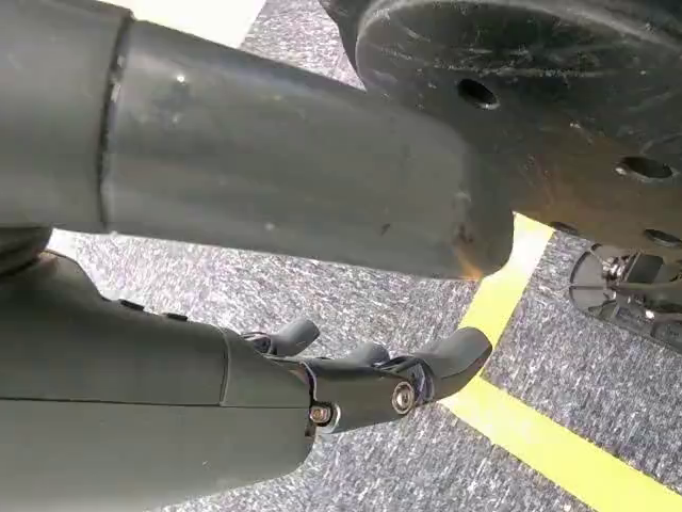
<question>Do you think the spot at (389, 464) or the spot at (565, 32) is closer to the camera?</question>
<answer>spot at (565, 32)</answer>
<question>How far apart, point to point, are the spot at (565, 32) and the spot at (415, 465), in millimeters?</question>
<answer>720</answer>
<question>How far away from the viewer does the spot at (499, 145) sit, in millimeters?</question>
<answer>106</answer>
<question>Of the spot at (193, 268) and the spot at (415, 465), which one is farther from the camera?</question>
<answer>spot at (193, 268)</answer>
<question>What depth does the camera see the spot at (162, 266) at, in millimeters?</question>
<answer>1288</answer>
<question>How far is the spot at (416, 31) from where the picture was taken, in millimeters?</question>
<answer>87</answer>
